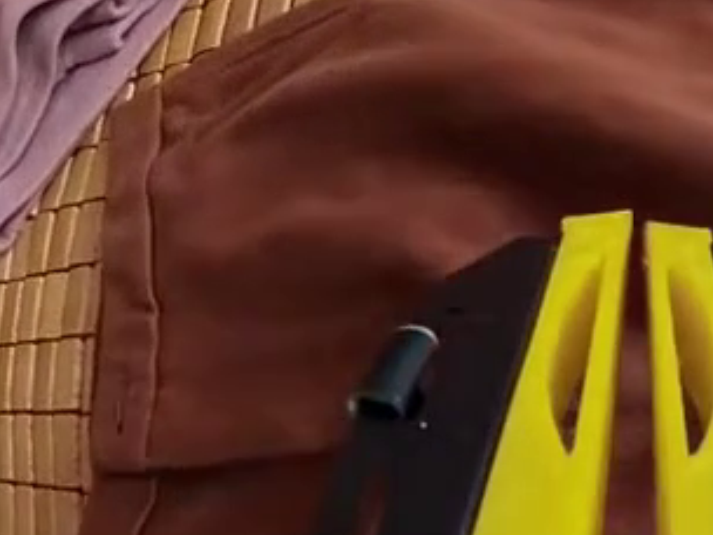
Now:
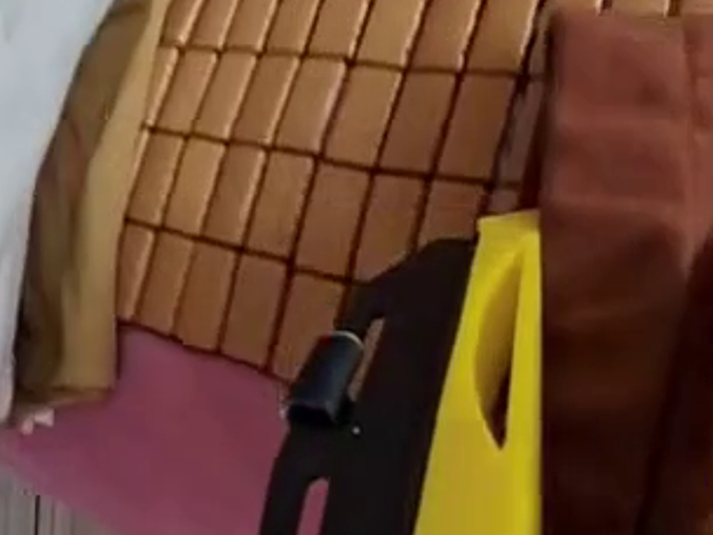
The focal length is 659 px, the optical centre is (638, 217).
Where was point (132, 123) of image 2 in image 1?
out of view
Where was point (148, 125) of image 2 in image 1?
out of view
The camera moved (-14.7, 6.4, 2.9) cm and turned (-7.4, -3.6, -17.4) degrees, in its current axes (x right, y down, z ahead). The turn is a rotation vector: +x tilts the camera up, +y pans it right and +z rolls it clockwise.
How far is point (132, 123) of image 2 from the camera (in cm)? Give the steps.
In image 1: out of view, so can't triangulate
Estimated depth ~ 19.7 cm
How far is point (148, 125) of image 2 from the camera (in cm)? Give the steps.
In image 1: out of view, so can't triangulate
Estimated depth ~ 20.4 cm
